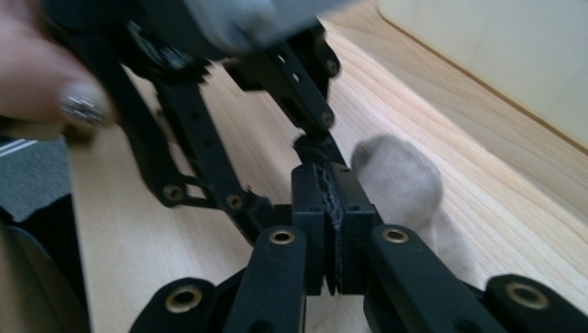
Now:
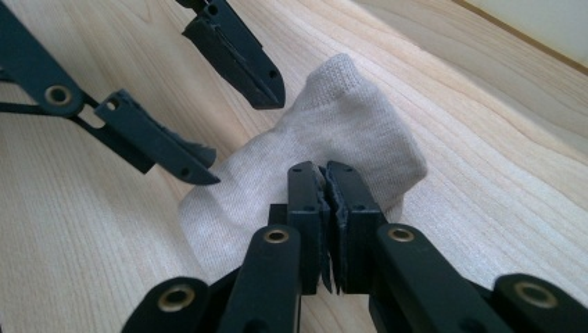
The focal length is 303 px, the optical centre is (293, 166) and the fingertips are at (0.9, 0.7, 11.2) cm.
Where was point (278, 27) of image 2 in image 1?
[353, 113]
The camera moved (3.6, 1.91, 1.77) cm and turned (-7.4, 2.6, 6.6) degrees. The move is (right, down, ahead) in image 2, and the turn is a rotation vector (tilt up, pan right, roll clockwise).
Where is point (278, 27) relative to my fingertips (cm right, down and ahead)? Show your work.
Same point in image 1: (353, 113)
Lens distortion: small
Without the rotation = (353, 113) rotated by (7.4, -2.6, -6.6) degrees = (332, 66)
Parallax in x = 332 − 278 = 54 px
Pixels from centre = 332 − 293 = 39 px
Depth = (focal length × move right − pixels from centre × move ahead) / parallax = (303 × 3.6 − 39 × 1.77) / 54 = (1090.8 − 69.03) / 54 = 1021.77 / 54 = 18.9 cm
Right of the camera = (x − centre x) × depth / focal length = (278 − 293) × 18.9 / 303 = -0.9 cm
Down from the camera = (y − centre y) × depth / focal length = (27 − 166) × 18.9 / 303 = -8.7 cm
From the fingertips = (right, down, depth) − fingertips = (-0.9, -8.7, 18.9) − (0.9, 0.7, 11.2) = (-1.8, -9.4, 7.7) cm
Between the fingers? no
